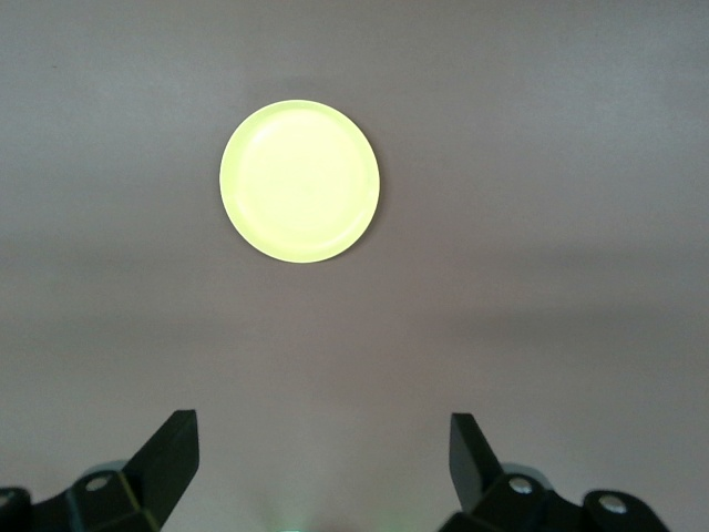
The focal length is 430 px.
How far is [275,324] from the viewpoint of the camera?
1.801 ft

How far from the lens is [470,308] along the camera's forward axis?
1.746ft

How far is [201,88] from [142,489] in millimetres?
472

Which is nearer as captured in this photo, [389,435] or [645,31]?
[645,31]

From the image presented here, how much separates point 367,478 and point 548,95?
1.768ft

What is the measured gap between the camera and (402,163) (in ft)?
1.626

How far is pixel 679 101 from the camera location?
466 millimetres

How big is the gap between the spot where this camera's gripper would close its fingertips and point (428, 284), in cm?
37.9

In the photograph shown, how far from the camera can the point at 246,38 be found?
471 millimetres

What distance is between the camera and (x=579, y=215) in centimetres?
50.0

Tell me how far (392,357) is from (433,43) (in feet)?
1.220

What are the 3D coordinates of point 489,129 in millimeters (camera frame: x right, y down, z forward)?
(149, -156, 482)

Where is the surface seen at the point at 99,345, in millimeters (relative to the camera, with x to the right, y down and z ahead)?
(-345, 103, 568)

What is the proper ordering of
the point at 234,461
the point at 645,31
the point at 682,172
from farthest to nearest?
the point at 234,461 → the point at 682,172 → the point at 645,31

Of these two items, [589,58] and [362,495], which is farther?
[362,495]

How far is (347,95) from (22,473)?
2.300 ft

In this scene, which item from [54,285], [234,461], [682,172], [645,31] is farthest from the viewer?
[234,461]

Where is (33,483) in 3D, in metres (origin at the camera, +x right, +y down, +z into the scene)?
(-0.475, 0.317, 0.625)

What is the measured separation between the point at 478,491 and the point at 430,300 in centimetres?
42.1

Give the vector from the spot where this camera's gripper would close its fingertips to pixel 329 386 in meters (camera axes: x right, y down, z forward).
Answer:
(-0.026, 0.097, 0.403)

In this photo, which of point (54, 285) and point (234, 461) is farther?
point (234, 461)

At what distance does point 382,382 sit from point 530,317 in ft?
0.670

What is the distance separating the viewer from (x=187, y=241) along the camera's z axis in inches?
20.82

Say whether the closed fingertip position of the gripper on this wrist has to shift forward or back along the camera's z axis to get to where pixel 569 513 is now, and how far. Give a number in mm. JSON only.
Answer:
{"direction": "back", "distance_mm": 63}

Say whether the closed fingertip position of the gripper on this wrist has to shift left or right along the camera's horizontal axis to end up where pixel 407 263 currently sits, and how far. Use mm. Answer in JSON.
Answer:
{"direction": "right", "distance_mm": 71}

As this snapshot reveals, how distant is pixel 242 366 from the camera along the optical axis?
1.854 ft

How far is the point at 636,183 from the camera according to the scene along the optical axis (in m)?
0.488
